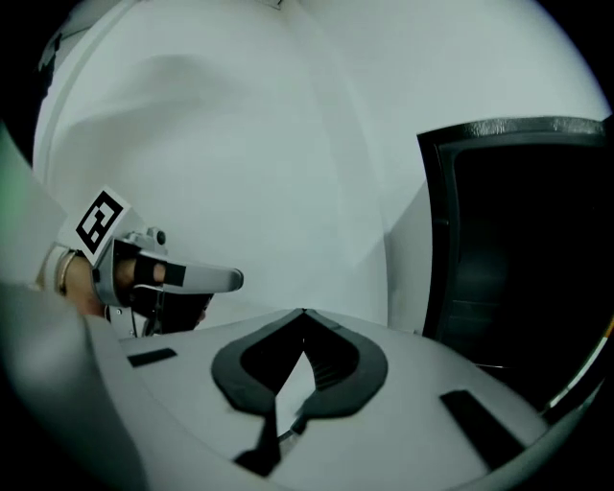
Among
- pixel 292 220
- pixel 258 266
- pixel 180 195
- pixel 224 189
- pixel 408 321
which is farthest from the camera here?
pixel 408 321

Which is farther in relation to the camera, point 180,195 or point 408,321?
point 408,321

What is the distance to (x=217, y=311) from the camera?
11.42 inches

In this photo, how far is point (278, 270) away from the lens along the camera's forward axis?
398 millimetres

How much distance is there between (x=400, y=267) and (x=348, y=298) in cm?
25.8

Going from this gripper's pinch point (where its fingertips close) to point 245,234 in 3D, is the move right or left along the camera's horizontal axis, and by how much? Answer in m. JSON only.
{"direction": "left", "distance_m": 0.144}

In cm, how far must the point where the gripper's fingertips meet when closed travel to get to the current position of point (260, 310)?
31.3

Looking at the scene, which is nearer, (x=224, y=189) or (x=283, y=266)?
(x=224, y=189)

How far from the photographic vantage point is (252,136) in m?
0.343

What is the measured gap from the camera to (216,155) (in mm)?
287

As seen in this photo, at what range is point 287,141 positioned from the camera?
41.4cm

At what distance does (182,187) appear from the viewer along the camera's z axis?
0.803 feet

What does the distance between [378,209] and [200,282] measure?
52.5 cm

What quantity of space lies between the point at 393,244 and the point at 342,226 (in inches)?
8.55

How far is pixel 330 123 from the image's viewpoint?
0.493m

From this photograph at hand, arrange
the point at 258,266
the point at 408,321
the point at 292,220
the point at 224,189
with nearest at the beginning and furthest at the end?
the point at 224,189 < the point at 258,266 < the point at 292,220 < the point at 408,321

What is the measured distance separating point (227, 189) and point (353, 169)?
43.5 cm

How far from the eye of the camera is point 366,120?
0.427m

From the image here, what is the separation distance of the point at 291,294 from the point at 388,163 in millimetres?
563

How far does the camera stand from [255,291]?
1.166ft

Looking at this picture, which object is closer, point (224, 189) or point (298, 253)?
point (224, 189)

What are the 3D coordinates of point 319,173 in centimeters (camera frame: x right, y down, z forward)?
(5.0, -24.7, 49.8)

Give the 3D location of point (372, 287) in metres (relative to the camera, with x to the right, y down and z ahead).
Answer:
(0.280, 0.197, 0.562)

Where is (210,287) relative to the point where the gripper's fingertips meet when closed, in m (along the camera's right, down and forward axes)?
(-0.086, -0.008, 0.015)

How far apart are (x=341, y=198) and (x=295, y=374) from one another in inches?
27.83

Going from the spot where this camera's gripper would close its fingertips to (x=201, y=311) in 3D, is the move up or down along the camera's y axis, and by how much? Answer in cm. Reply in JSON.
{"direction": "down", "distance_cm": 3.1}

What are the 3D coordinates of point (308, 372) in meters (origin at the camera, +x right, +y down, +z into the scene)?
(0.008, 0.525, 0.456)
